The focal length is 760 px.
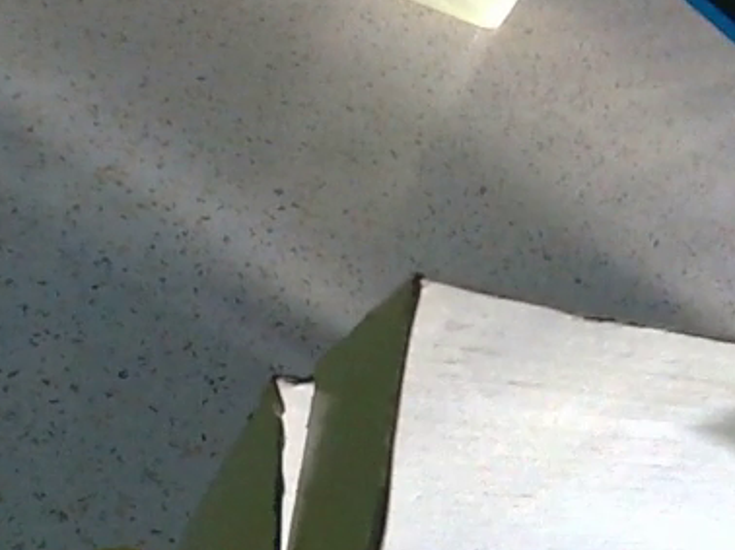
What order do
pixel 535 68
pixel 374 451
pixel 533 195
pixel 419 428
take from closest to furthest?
pixel 374 451, pixel 419 428, pixel 533 195, pixel 535 68

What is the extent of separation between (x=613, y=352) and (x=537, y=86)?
395 millimetres

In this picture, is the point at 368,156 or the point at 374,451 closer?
the point at 374,451

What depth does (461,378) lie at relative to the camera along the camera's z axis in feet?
0.290

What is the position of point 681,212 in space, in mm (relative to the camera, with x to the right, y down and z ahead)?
(173, -34, 432)

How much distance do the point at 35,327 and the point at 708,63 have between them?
1.786ft

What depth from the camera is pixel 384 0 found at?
0.449 metres

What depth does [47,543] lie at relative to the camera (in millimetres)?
187

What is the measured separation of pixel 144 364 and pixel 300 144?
0.451 feet

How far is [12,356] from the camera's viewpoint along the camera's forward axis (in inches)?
8.46

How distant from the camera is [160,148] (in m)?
0.296

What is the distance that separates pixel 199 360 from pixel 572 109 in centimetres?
30.3

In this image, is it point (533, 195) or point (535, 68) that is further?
point (535, 68)

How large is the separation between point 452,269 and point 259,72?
0.426ft

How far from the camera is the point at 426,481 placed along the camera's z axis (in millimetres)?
118

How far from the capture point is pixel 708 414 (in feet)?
0.367

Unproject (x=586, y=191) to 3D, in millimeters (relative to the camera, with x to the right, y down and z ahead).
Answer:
(113, -43, 406)

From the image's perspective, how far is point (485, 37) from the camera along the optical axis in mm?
472

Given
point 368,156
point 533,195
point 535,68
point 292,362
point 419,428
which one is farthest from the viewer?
point 535,68

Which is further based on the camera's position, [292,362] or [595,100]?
[595,100]

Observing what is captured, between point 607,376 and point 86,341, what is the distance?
0.582 ft

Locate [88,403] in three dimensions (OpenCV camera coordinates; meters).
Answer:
(-0.082, 0.038, 0.216)

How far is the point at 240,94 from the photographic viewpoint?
0.339 metres
